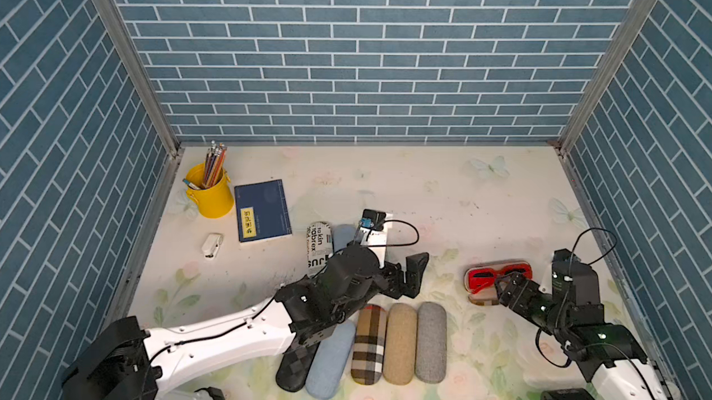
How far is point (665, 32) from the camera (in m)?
0.88
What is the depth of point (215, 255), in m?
0.99
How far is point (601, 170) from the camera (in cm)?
110.5
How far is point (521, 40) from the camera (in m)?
1.00
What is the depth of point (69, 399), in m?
0.44
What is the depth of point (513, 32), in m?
0.99
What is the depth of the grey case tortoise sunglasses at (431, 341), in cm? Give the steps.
Physical span: about 15.7 cm
Opposite edges: (431, 301), (431, 381)
Apparent span = 381 - 301 = 80 px
Focal length: about 410 px
Distance from the camera = focal length * physical span / apparent span = 410 * 15.7 / 80 = 80.5 cm
